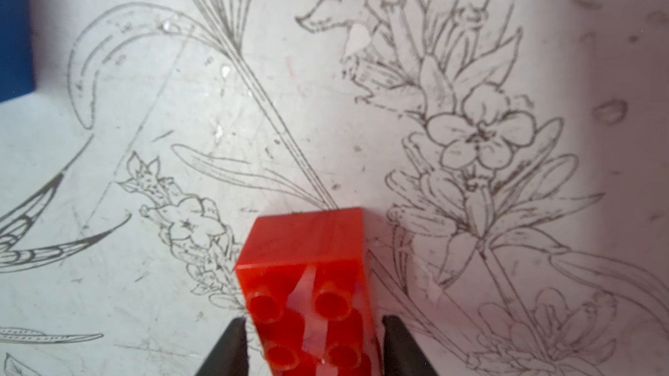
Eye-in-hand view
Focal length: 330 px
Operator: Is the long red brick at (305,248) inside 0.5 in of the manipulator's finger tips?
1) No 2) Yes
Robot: 1
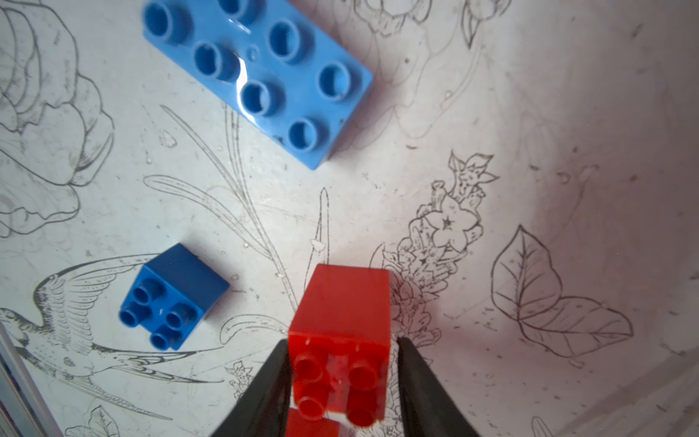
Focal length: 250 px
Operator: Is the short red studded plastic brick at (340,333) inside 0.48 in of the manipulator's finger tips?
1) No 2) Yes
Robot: 1
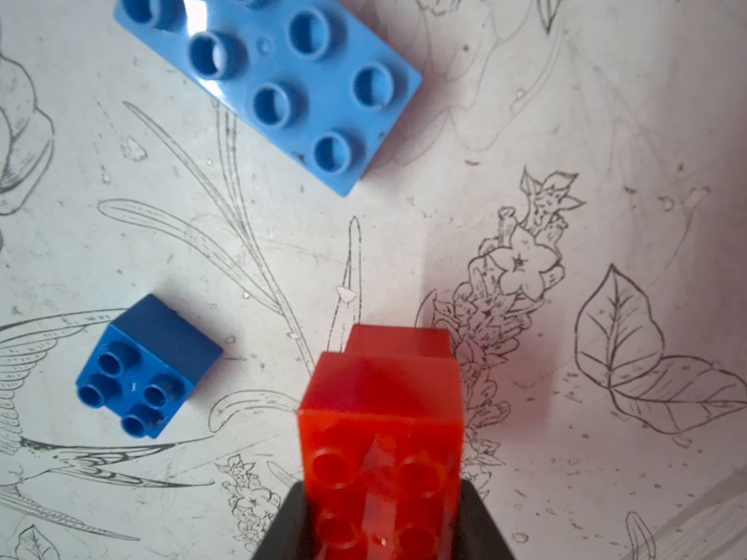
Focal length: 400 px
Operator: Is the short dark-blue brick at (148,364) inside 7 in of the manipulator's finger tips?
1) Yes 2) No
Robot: 1
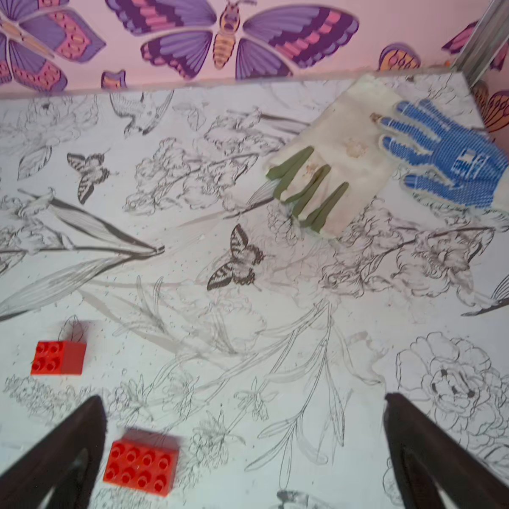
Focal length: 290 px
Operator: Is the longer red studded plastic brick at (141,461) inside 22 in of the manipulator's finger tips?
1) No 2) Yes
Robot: 2
